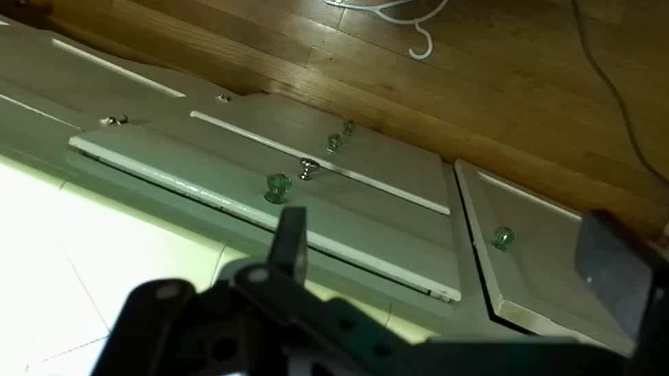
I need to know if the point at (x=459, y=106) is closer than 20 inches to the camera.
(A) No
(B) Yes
(A)
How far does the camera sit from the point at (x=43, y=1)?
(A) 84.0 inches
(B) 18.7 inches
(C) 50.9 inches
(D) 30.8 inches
(C)
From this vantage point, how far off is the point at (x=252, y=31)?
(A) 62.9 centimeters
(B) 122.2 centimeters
(B)
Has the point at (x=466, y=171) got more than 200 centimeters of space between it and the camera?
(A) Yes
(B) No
(B)
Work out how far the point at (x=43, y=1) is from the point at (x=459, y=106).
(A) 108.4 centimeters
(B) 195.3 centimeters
(A)
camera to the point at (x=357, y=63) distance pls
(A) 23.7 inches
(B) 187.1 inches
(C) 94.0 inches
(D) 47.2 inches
(D)
